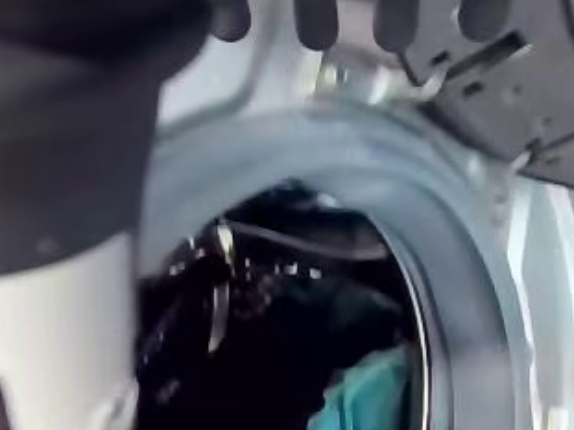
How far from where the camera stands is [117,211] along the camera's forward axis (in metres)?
0.078

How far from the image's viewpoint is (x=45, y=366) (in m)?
0.086

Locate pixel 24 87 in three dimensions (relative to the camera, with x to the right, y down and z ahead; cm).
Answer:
(-2.4, -1.2, 6.0)

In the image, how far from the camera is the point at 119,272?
84 millimetres

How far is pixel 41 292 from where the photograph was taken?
0.256 ft

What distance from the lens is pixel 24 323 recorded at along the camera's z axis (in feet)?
0.262

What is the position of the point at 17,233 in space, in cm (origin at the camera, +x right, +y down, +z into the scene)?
(-2.9, 0.2, 7.2)

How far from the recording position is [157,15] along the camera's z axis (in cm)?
6.2

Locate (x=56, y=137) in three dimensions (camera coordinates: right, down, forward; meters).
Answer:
(-0.023, -0.008, 0.065)

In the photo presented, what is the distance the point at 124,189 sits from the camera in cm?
7.6

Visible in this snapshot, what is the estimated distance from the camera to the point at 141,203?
0.082m

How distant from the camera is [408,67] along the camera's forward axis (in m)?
0.292
